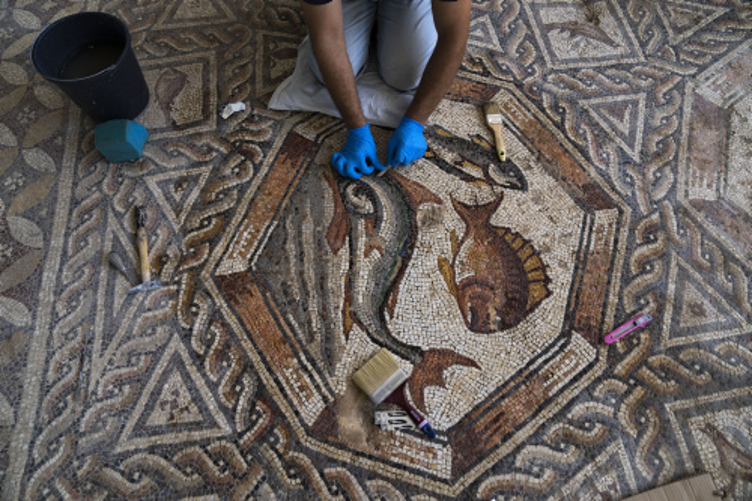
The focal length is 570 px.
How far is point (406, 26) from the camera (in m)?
1.677
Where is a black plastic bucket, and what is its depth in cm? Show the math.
Position in the image: (94, 65)
Edges: (50, 24), (142, 110)
Apparent span = sqrt((142 - 50)^2 + (110 - 24)^2) = 126 px
True span: about 36.9 cm
Depth = focal length * true span / apparent span = 570 * 36.9 / 126 = 166.9 cm
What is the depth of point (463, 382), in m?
1.414
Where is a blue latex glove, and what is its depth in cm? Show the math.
Position in the image: (357, 154)
Edges: (348, 176), (367, 124)
Apparent span = sqrt((367 - 348)^2 + (176 - 124)^2) = 55 px
True span: about 16.1 cm
Depth = focal length * true span / apparent span = 570 * 16.1 / 55 = 166.9 cm
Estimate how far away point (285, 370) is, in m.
1.412
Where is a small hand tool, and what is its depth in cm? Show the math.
Position in the image: (143, 255)
Edges: (139, 206), (146, 289)
Apparent span = sqrt((146 - 139)^2 + (289 - 206)^2) = 83 px
True span: about 21.8 cm
Depth = focal length * true span / apparent span = 570 * 21.8 / 83 = 149.7 cm
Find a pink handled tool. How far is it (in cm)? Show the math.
Position in the image: (627, 327)
Edges: (605, 340), (648, 315)
Apparent span = sqrt((648 - 605)^2 + (340 - 315)^2) = 50 px
True span: about 13.0 cm
Depth = focal length * true span / apparent span = 570 * 13.0 / 50 = 148.2 cm
